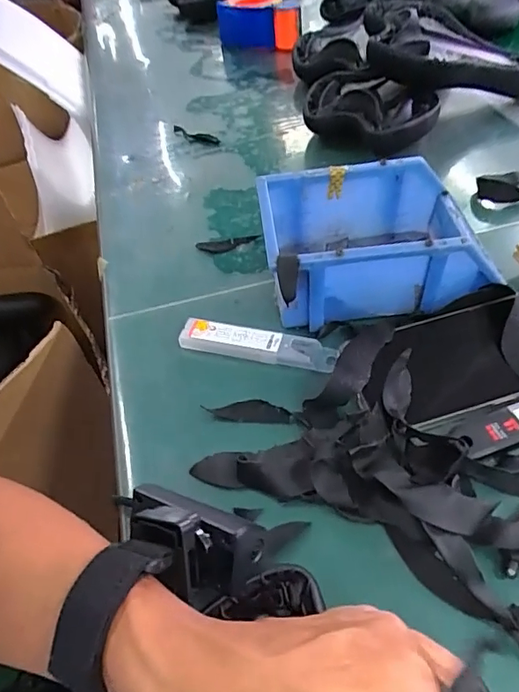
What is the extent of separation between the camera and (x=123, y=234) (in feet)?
1.670

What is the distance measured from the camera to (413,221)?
46.4 cm

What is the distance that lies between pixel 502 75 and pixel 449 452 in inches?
20.09

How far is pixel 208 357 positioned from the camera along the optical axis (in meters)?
0.401

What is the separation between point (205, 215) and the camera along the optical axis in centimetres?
52.7

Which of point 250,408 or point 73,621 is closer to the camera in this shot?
point 73,621

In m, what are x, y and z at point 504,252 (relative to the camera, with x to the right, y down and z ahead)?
(0.232, -0.089, 0.478)

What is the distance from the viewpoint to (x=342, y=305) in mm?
398

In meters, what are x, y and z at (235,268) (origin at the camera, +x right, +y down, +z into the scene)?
(-0.023, -0.073, 0.476)

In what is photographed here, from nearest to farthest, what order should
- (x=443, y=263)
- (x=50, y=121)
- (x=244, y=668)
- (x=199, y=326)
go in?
(x=244, y=668) → (x=443, y=263) → (x=199, y=326) → (x=50, y=121)

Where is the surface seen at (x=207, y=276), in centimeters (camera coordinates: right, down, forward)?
(-4.8, -6.5, 46.6)

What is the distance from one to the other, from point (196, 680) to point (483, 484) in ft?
0.714

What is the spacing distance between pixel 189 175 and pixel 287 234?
0.199 meters

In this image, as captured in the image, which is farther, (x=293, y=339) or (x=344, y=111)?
(x=344, y=111)

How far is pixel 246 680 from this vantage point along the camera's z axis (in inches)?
6.46

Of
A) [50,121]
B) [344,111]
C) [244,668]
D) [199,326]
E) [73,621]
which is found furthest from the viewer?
[50,121]

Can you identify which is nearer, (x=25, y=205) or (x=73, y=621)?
(x=73, y=621)

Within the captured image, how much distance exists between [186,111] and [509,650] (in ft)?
2.276

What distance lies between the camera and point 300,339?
0.396 metres

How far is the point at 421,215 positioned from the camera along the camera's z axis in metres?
0.461

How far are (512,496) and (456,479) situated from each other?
0.038 m

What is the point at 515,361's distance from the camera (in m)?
0.357

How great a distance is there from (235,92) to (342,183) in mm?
415
